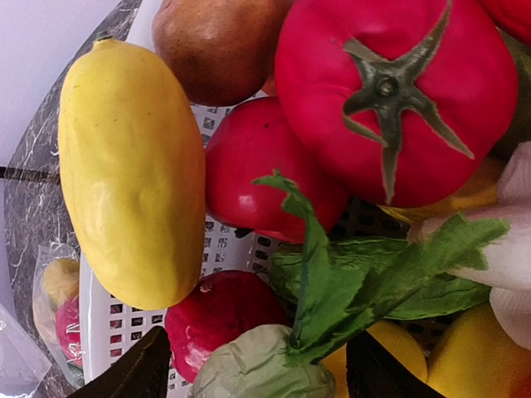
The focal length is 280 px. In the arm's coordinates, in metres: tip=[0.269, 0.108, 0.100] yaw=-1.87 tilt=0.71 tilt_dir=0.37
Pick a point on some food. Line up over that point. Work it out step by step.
Food: at (131, 153)
Going straight down, the gripper lands at: (258, 343)
Offset right in the image: about -0.022 m
Offset up in the image: about 0.063 m
Image right, in the arm's axes = (cos(yaw), sin(yaw)) = (cos(-1.87), sin(-1.87)) = (-0.295, -0.956)
Image up, in the arm's axes = (-sin(yaw), cos(yaw)) = (0.956, -0.295)
Move = offset right * image right + offset up * image up = -0.022 * (-0.295, -0.956) + 0.063 * (0.956, -0.295) = (0.067, 0.002) m
Target = tip + move = (0.269, 0.108) + (0.067, 0.002) = (0.336, 0.110) m
Length of the move = sqrt(0.067^2 + 0.002^2) = 0.067 m
Lined up before the move (within 0.02 m)? 0.067 >= 0.02, so no
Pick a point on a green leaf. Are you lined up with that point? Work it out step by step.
Green leaf: at (338, 307)
Going straight down, the gripper lands at: (258, 343)
Offset right in the image: about 0.030 m
Offset up in the image: about 0.020 m
Image right, in the arm's axes = (cos(yaw), sin(yaw)) = (cos(-1.87), sin(-1.87)) = (-0.295, -0.956)
Image up, in the arm's axes = (-sin(yaw), cos(yaw)) = (0.956, -0.295)
Move = offset right * image right + offset up * image up = 0.030 * (-0.295, -0.956) + 0.020 * (0.956, -0.295) = (0.010, -0.035) m
Target = tip + move = (0.269, 0.108) + (0.010, -0.035) = (0.279, 0.073) m
Length of the move = sqrt(0.010^2 + (-0.035)^2) = 0.036 m
Lined up (within 0.02 m)? 0.036 >= 0.02, so no
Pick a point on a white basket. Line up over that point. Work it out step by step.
White basket: at (113, 325)
Going straight down, the gripper lands at: (258, 343)
Offset right in the image: about -0.096 m
Offset up in the image: about -0.017 m, after correcting for the viewing angle (in raw pixels, the point is above the landing spot)
Image right, in the arm's axes = (cos(yaw), sin(yaw)) = (cos(-1.87), sin(-1.87)) = (-0.295, -0.956)
Image up, in the arm's axes = (-sin(yaw), cos(yaw)) = (0.956, -0.295)
Move = offset right * image right + offset up * image up = -0.096 * (-0.295, -0.956) + (-0.017) * (0.956, -0.295) = (0.012, 0.097) m
Target = tip + move = (0.269, 0.108) + (0.012, 0.097) = (0.281, 0.205) m
Length of the move = sqrt(0.012^2 + 0.097^2) = 0.098 m
Lined up before the move (within 0.02 m)? 0.098 >= 0.02, so no
